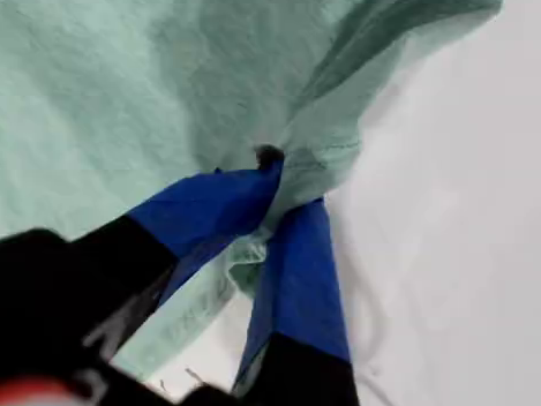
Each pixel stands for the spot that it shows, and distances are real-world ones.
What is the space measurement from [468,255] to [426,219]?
2.6 cm

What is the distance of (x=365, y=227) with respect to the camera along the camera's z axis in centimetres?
26.3

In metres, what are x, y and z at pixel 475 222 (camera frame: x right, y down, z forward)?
(0.089, 0.008, 0.246)

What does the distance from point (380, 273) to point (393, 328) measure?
32mm

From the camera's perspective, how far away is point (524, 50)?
0.209 metres

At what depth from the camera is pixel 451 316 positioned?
10.67 inches

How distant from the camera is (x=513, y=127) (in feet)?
0.732

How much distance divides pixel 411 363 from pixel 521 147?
0.414ft

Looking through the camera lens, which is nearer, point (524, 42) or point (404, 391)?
point (524, 42)

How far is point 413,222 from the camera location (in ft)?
0.834

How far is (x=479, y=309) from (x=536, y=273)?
0.104 ft

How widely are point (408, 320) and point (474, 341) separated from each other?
0.033 metres

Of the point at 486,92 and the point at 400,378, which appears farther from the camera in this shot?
the point at 400,378

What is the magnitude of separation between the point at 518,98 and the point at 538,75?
0.011 m

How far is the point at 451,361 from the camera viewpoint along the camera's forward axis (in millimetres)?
283

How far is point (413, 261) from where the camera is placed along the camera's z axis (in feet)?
0.864

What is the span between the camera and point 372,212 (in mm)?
258

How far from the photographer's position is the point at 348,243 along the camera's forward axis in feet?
0.882

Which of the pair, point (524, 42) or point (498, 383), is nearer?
point (524, 42)

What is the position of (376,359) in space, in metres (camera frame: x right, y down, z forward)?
(0.055, 0.082, 0.294)

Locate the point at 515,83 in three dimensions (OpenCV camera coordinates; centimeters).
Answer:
(9.3, -4.6, 21.6)
